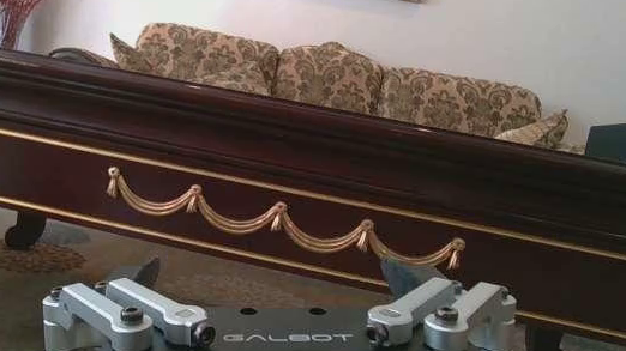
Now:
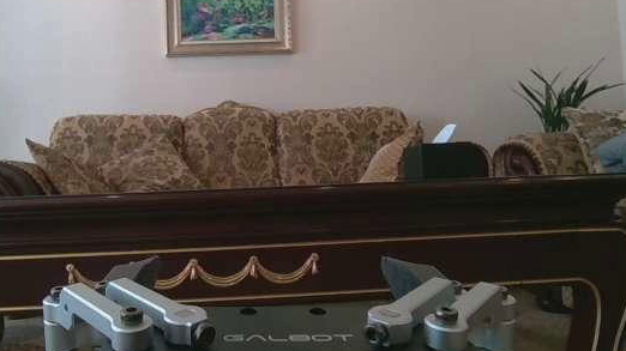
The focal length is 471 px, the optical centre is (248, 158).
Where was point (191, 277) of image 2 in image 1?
[271, 226]
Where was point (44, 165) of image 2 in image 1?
[123, 65]
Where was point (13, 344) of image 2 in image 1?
[52, 244]
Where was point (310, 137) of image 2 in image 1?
[419, 101]
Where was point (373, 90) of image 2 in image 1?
[505, 65]
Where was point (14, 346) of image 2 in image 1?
[52, 247]
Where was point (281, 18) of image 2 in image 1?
out of view
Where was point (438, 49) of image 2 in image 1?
[602, 33]
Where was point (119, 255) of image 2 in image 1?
[180, 172]
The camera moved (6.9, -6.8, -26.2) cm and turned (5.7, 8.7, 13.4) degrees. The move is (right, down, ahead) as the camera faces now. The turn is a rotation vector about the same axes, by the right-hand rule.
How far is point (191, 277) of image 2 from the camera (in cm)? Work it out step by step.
In image 1: (271, 226)
Lens distortion: small
With the camera's turn undone = (271, 226) rotated by (-5.7, -8.7, -13.4) degrees = (221, 276)
Shift in x = 221 - 191 = 30 px
Pixels from centre = 221 - 248 = -27 px
Depth = (focal length · move right - pixels from centre · move ahead) / shift = (471 · 6.9 - (-27) · (-26.2)) / 30 = (3249.9 - 707.4) / 30 = 2542.5 / 30 = 84.8 cm
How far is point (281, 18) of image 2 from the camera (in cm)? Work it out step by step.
In image 1: out of view, so can't triangulate
Estimated depth ≈ 298.0 cm
